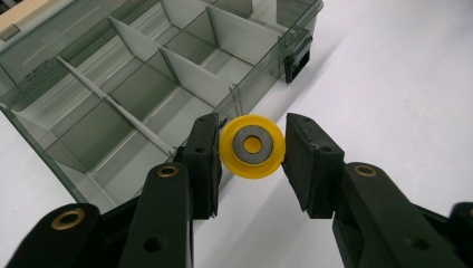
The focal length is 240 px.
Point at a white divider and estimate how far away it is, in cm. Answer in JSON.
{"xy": [201, 82], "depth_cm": 16.0}
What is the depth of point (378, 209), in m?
0.056
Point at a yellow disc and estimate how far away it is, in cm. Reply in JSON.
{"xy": [258, 170], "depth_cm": 9.1}
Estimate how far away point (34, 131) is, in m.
0.161
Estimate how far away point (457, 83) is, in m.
0.165
